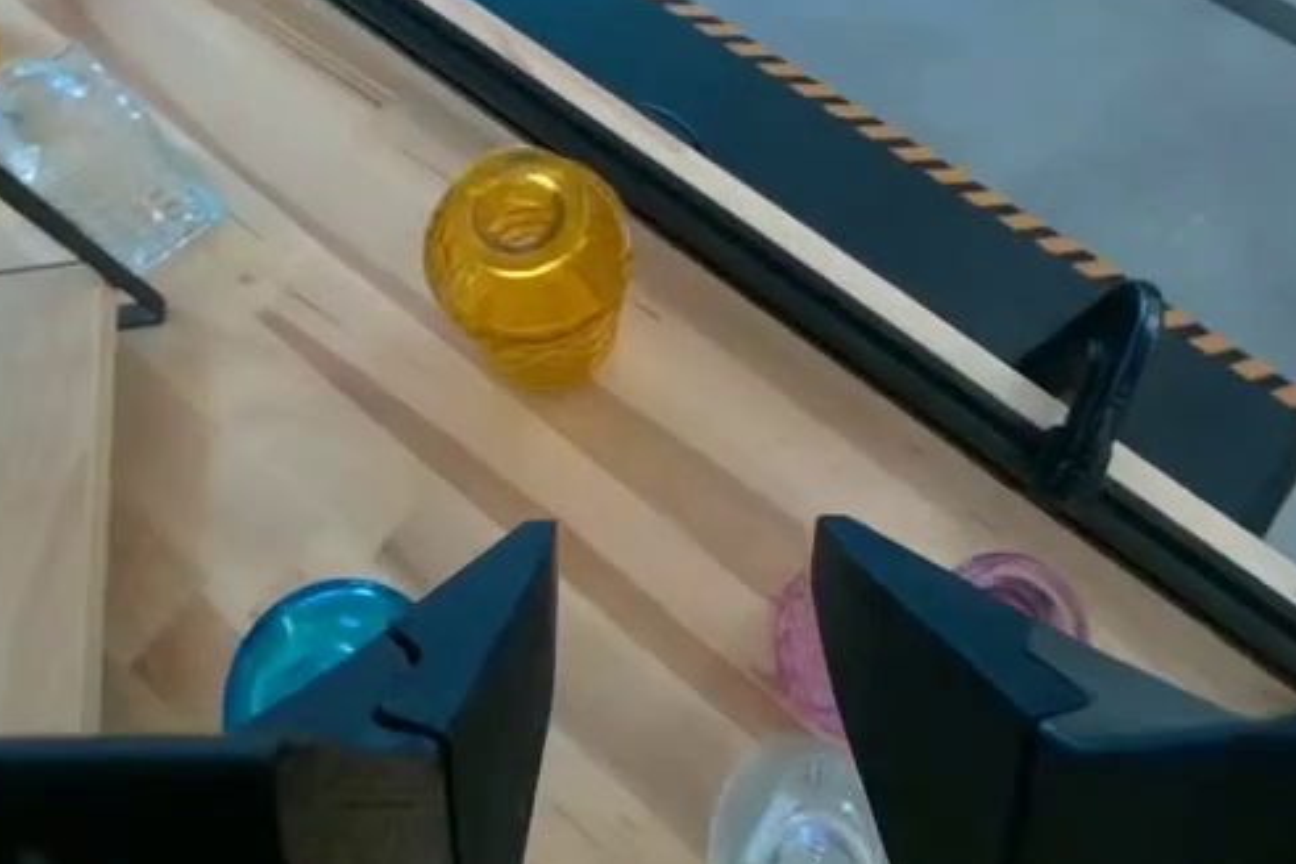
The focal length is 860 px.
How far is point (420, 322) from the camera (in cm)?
37.3
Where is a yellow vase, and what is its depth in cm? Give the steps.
Position in the image: (525, 246)
Endpoints: (427, 245), (623, 289)
Size in the image = sqrt((623 - 427)**2 + (289 - 245)**2) = 201 px
Physical size ~ 6.8 cm
Depth = focal length * physical size / size in the image = 860 * 6.8 / 201 = 29.1 cm
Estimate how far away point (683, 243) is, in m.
0.378
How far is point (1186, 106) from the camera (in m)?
1.367
